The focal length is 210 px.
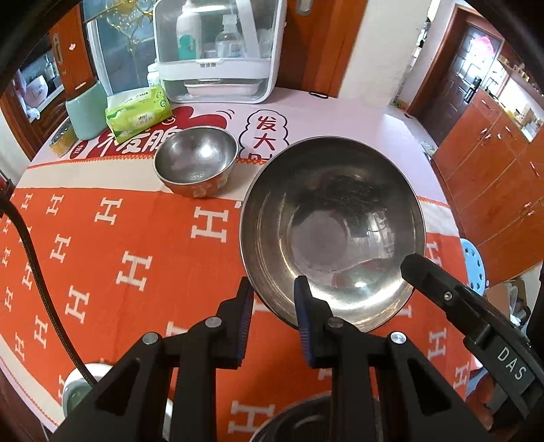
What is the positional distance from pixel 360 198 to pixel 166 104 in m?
0.398

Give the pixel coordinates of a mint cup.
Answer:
[85,112]

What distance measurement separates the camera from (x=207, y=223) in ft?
0.842

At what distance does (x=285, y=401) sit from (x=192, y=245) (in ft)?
0.693

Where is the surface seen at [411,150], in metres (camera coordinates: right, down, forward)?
(0.345, -0.195, 0.400)

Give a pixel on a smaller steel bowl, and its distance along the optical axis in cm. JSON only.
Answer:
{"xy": [196, 163], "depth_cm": 26.2}

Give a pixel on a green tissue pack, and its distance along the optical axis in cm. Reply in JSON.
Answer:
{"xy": [138, 114], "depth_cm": 29.5}

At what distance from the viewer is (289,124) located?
0.372 m

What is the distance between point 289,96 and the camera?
1.425ft

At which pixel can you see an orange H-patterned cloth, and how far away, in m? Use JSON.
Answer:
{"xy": [136, 255], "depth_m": 0.225}

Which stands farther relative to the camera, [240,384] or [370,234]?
[240,384]

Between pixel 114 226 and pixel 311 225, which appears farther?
pixel 114 226

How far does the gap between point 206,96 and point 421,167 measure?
0.509m

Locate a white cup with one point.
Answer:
(78, 388)

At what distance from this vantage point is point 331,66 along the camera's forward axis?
392 millimetres

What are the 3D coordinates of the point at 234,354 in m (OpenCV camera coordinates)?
(-0.013, 0.045, 0.066)

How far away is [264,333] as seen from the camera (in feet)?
0.670

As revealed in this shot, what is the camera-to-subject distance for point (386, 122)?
1.467 feet

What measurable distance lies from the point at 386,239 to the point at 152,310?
24.3 centimetres

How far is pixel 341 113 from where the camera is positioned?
426mm

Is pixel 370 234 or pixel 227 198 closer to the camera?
pixel 370 234

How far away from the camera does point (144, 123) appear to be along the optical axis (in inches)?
12.40

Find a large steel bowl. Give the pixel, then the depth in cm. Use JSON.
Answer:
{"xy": [333, 231], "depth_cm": 15.4}
